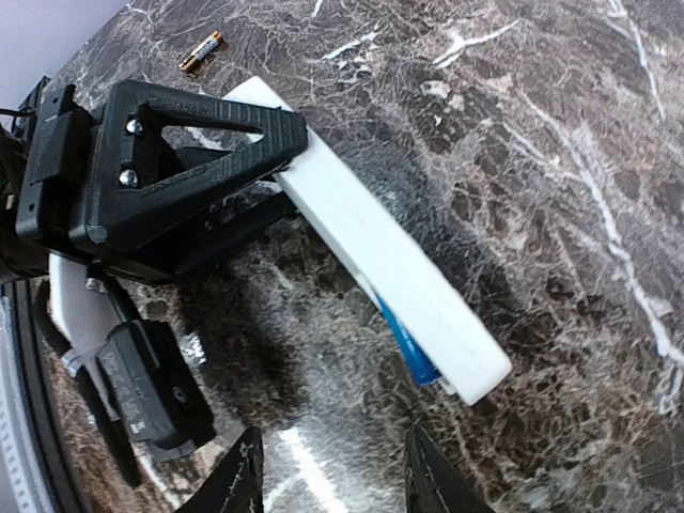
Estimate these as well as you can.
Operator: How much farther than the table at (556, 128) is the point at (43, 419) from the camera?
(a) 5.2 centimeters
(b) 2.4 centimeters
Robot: a
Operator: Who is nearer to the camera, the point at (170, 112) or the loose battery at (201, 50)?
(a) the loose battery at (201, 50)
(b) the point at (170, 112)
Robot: b
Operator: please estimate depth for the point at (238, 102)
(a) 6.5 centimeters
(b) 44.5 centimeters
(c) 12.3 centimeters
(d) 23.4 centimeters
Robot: c
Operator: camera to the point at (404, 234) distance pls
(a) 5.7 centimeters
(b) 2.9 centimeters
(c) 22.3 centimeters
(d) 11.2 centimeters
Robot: d
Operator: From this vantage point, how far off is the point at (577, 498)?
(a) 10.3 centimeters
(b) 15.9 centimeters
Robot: a
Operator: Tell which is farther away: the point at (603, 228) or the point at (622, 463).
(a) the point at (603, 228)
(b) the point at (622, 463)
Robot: a
